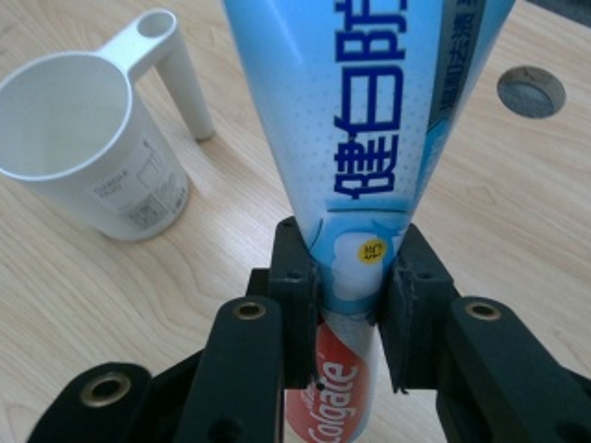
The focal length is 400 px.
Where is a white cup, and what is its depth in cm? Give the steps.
Pixel: (80, 146)
Endpoints: (65, 53), (145, 239)
Size in the image = sqrt((145 - 65)^2 + (239 - 53)^2) = 202 px
Real size ≈ 11.3 cm
Distance from the camera = focal length * real size / size in the image = 400 * 11.3 / 202 = 22.4 cm
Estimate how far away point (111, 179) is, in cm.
19.5
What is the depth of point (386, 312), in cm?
8.8
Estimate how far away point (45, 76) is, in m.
0.21
